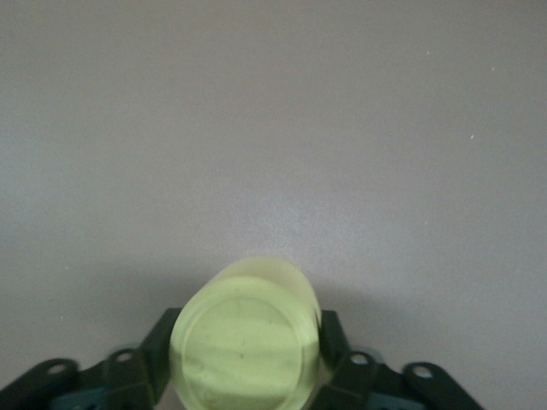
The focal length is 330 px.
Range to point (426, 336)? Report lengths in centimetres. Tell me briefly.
It's about 19.6 cm away.

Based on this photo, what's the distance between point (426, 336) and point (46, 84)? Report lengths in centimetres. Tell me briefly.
My estimate is 30.5 cm.

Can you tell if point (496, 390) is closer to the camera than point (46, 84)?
Yes

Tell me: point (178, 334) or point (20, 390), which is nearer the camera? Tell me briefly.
Point (20, 390), by the look of it.

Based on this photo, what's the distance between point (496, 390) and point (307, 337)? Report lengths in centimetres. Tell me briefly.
Around 14.6 cm, point to point.

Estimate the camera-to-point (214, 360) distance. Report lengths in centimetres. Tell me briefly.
That's 12.3 cm.

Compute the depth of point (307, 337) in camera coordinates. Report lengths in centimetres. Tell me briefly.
Somewhere near 12.3 cm.

